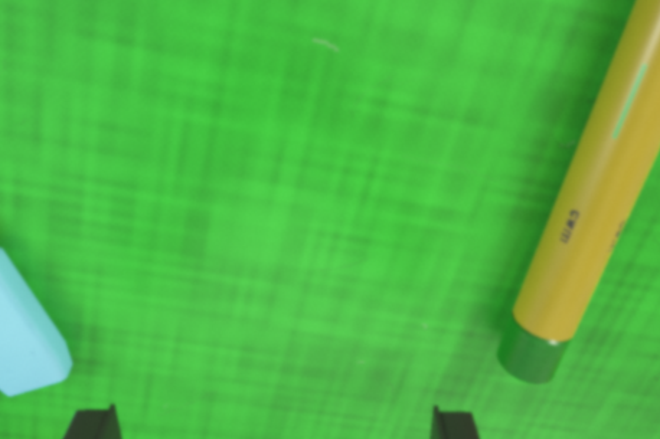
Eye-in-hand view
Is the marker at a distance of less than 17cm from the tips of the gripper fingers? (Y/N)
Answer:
Y
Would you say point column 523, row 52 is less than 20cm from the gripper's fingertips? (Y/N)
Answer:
Y
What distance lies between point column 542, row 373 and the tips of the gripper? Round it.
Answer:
6cm, roughly.
